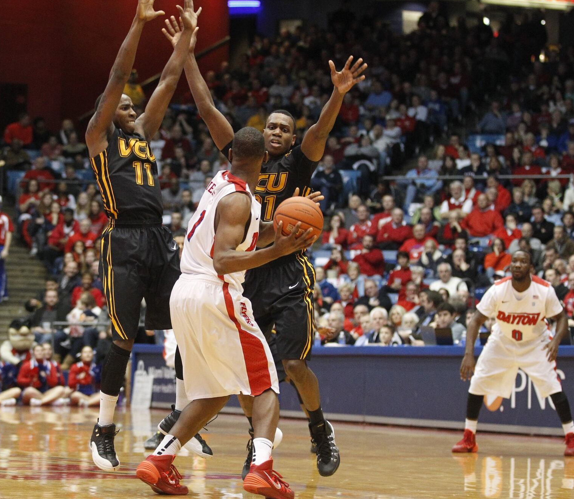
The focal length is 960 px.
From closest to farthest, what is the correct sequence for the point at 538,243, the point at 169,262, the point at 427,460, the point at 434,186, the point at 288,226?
the point at 288,226 → the point at 169,262 → the point at 427,460 → the point at 538,243 → the point at 434,186

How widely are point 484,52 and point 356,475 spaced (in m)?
16.9

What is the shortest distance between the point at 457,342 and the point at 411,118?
8941 millimetres

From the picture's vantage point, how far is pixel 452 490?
6.05m

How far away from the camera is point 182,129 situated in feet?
74.8

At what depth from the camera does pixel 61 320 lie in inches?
668

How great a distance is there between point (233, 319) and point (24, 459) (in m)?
2.67

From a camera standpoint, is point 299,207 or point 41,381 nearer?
point 299,207

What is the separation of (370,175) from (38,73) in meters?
10.1

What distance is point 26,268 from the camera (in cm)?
2032

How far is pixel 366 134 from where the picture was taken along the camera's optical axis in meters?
19.8

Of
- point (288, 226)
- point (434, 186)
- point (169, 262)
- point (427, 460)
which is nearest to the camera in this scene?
point (288, 226)

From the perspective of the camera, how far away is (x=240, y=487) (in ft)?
19.5

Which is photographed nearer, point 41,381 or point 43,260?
point 41,381

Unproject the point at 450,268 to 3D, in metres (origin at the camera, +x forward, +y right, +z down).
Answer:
(14.20, 2.41, 0.28)

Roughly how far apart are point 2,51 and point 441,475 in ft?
65.2

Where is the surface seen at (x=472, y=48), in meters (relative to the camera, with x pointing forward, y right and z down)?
(22.34, 4.30, -4.66)

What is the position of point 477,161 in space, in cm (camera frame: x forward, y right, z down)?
(1711, 339, -157)

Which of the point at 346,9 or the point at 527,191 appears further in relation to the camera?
the point at 346,9

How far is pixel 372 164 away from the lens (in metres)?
18.9

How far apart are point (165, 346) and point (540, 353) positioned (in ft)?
16.8

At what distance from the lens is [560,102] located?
1898 centimetres

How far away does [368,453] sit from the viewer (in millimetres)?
8478
